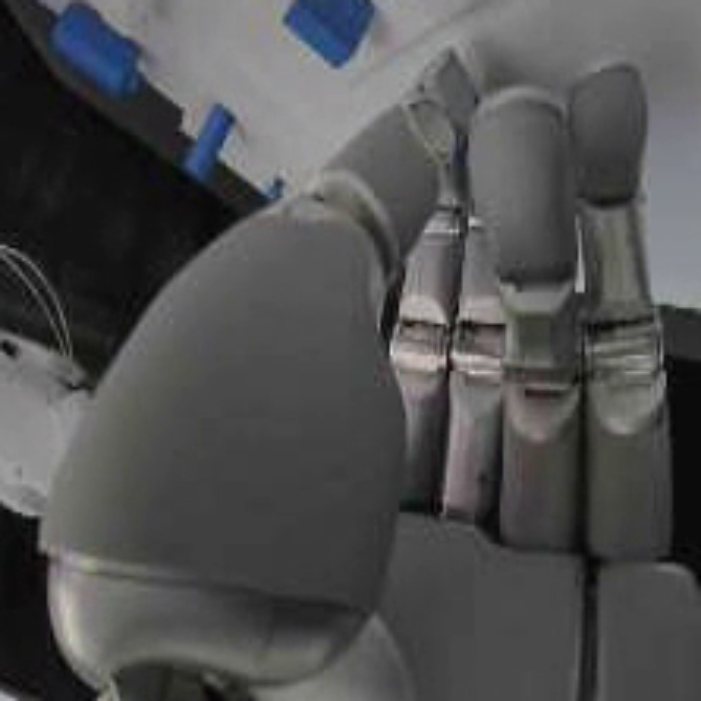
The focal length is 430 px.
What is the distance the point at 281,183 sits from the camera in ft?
0.981

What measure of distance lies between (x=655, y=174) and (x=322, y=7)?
0.112 m

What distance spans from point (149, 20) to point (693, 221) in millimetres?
275

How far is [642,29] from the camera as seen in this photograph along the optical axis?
0.074 meters

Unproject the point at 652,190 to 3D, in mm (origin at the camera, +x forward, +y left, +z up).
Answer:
(118, -103, 40)

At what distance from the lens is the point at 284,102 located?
196mm

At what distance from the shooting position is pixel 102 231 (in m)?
1.084

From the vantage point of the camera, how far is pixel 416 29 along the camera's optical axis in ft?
0.351

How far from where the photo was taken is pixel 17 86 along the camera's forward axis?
2.898ft

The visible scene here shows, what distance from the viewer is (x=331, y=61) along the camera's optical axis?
11.0 centimetres

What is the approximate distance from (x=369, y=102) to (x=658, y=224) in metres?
0.121

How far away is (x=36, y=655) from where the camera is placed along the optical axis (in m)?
1.193

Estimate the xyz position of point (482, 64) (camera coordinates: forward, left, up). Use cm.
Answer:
(11.3, -4.0, 6.8)

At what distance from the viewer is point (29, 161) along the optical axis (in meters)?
0.966

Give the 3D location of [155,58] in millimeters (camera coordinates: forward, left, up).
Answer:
(243, 135, 156)
